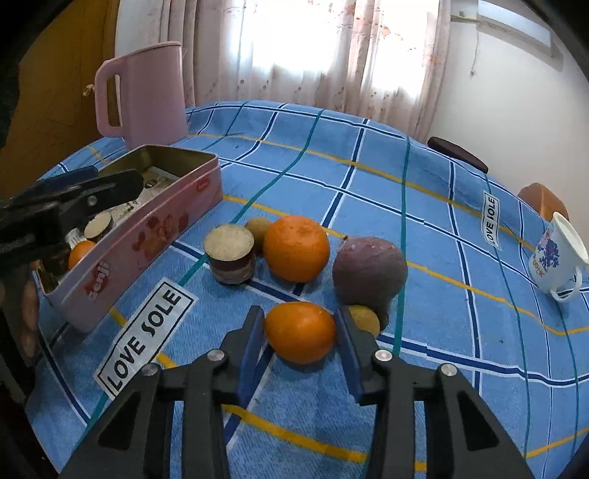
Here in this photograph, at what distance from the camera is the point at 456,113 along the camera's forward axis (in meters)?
1.512

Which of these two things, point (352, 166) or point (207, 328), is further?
point (352, 166)

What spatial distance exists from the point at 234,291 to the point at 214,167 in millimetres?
121

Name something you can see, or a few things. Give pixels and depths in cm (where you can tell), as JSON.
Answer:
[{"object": "white cup", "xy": [557, 254]}, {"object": "pink pitcher", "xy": [145, 94], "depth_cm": 25.8}, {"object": "pink tin", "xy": [147, 235], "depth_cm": 14.4}, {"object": "small orange", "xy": [300, 331], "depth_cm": 10.4}, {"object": "tablecloth", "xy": [423, 220], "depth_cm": 23.6}]

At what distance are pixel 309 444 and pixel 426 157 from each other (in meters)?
0.362

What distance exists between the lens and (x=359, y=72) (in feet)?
3.446

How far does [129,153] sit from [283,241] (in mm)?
250

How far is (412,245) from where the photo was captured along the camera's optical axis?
20.2 centimetres

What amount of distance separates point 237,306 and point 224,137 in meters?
0.339

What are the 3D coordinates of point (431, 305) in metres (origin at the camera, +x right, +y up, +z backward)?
(0.108, -0.042, -0.155)

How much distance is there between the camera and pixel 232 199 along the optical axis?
0.739 ft

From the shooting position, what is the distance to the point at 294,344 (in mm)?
103

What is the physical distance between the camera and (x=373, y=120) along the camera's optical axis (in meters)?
1.411

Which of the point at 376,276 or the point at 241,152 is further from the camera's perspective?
the point at 241,152

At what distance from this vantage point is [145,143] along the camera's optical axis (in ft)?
1.055

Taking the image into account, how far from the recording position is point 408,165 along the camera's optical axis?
0.288 meters

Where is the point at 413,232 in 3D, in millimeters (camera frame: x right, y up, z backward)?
(125, 23, -218)

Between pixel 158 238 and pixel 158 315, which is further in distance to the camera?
pixel 158 238
